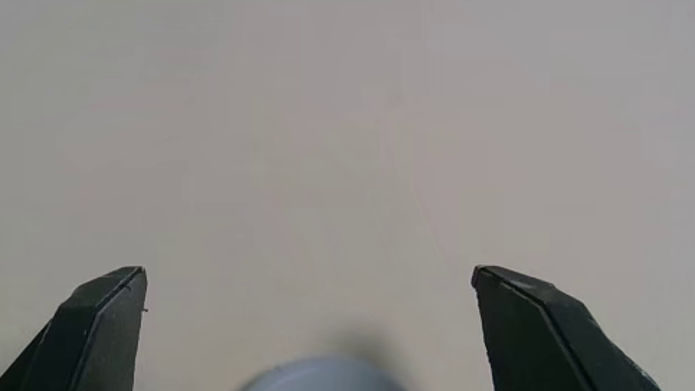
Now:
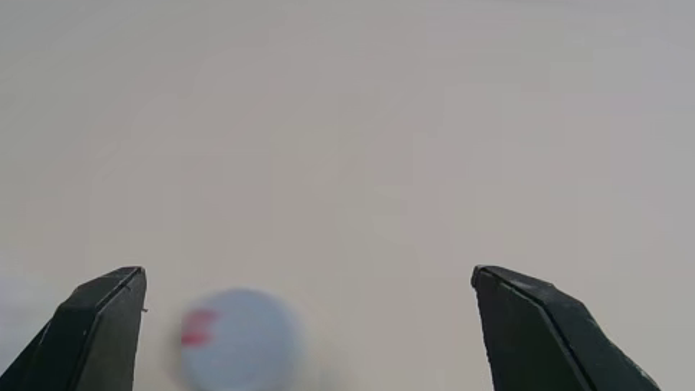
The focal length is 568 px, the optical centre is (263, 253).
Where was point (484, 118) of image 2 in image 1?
[564, 84]
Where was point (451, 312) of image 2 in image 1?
[653, 360]
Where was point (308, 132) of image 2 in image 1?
[340, 117]
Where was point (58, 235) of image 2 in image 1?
out of view
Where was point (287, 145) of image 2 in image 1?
[316, 136]
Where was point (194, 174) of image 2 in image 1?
[192, 186]
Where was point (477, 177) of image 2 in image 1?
[592, 158]
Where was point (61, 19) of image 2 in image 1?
out of view
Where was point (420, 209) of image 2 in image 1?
[537, 207]
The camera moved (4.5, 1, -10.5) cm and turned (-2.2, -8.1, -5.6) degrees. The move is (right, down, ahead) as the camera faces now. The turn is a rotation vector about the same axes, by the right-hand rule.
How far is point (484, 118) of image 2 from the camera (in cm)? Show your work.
Same point in image 1: (564, 84)
Lens distortion: small
Corrected for the turn = (564, 84) rotated by (2.2, 8.1, 5.6) degrees = (699, 80)
Shift in x = 699 - 484 = 215 px
Pixels from centre = 699 - 263 = 436 px
Depth = (focal length * move right - pixels from centre * move ahead) / shift = (568 * 4.5 - 436 * (-10.5)) / 215 = (2556 - (-4578)) / 215 = 7134 / 215 = 33.2 cm
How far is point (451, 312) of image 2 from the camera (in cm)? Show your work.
Same point in image 1: (653, 360)
Lens distortion: too large to triangulate
Depth by eye ~ 24.5 cm
